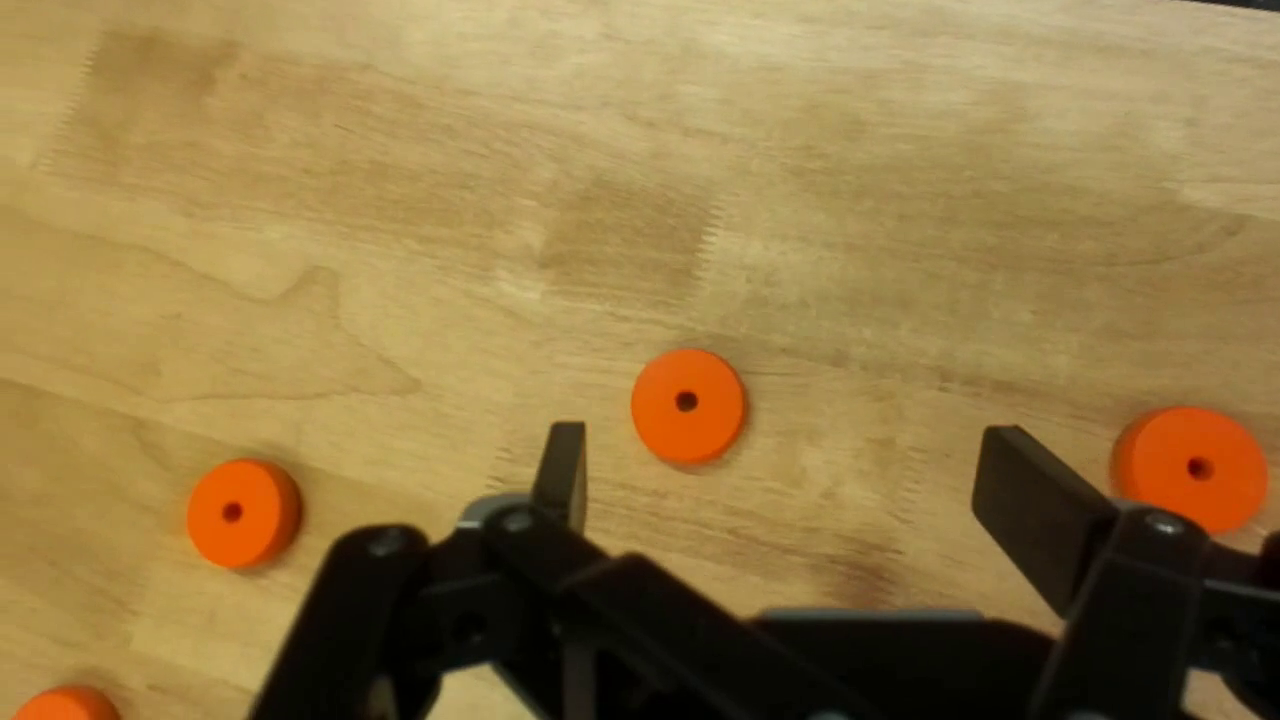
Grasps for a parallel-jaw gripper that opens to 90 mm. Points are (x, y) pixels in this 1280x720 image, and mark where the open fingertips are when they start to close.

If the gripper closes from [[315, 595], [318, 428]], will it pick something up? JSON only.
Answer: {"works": false, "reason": "slips"}

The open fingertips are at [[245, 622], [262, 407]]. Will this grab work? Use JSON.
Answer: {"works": true}

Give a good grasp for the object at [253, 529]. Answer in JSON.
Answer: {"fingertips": [[244, 596], [255, 431]]}

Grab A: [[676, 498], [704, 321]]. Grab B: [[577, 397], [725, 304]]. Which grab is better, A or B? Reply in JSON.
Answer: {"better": "A", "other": "slips"}

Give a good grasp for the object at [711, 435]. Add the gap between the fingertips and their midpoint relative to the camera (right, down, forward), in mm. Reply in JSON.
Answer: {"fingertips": [[616, 458], [763, 357]], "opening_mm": 59, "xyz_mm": [15, 15, 240]}

